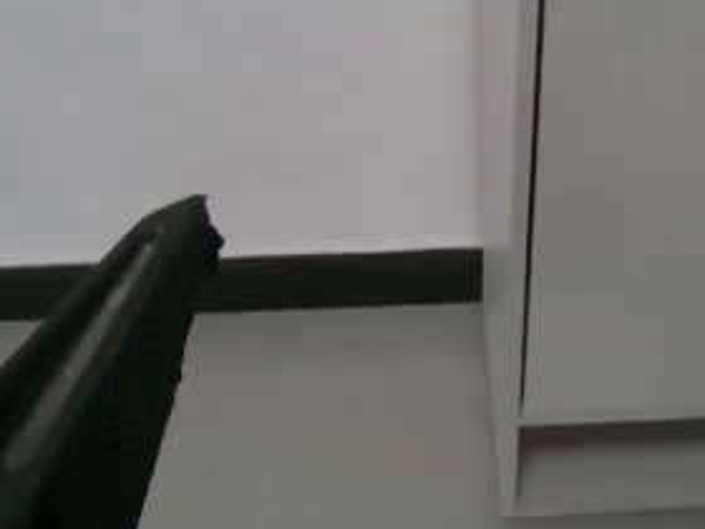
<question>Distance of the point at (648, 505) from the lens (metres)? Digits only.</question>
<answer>0.589</answer>
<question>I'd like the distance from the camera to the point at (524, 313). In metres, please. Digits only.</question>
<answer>0.453</answer>
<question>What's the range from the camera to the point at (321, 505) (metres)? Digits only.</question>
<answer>0.644</answer>
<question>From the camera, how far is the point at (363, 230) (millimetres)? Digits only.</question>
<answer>735</answer>
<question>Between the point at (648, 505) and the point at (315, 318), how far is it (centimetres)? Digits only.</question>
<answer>33.6</answer>
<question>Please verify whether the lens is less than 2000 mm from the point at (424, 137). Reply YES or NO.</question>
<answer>YES</answer>
